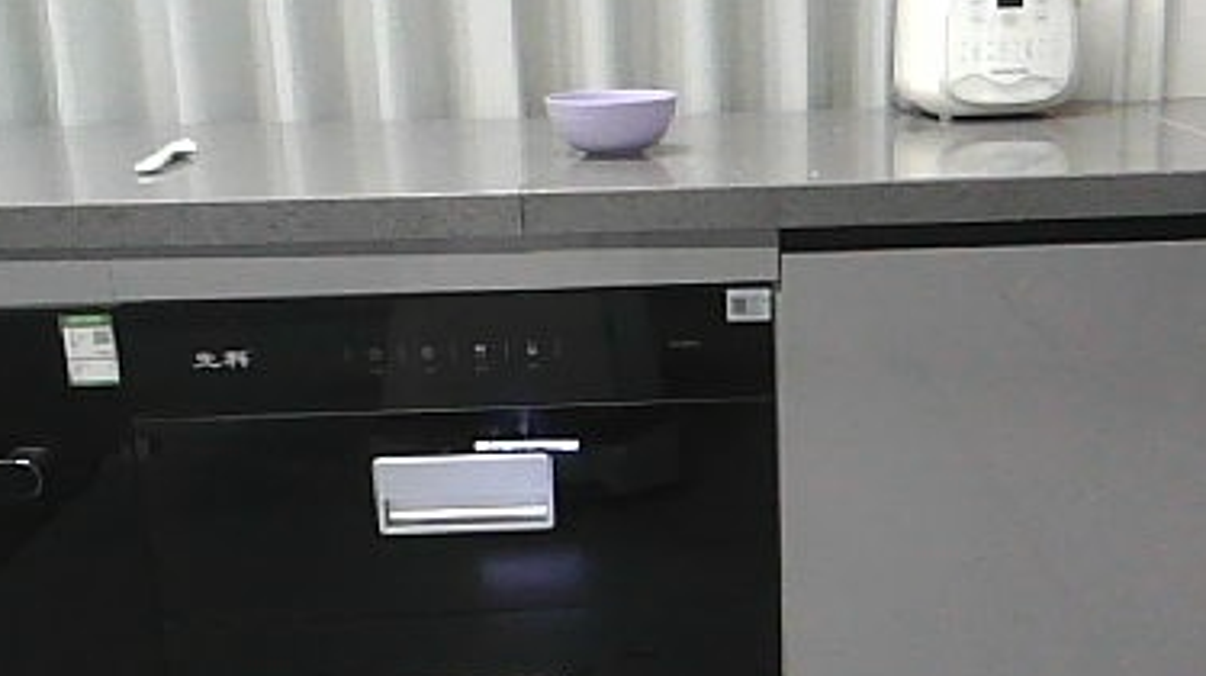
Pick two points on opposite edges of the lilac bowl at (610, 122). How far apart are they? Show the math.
True span ≈ 12.4 cm
Edges: (551, 122), (670, 122)
Apparent span = 670 - 551 = 119 px
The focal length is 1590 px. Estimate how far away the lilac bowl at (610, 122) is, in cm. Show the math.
Distance from the camera = focal length · true span / apparent span = 1590 · 12.4 / 119 = 165.7 cm
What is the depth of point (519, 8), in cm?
192.4
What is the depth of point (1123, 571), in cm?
157.1
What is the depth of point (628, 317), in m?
1.421
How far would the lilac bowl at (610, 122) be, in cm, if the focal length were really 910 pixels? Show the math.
Distance from the camera = focal length · true span / apparent span = 910 · 12.4 / 119 = 94.8 cm
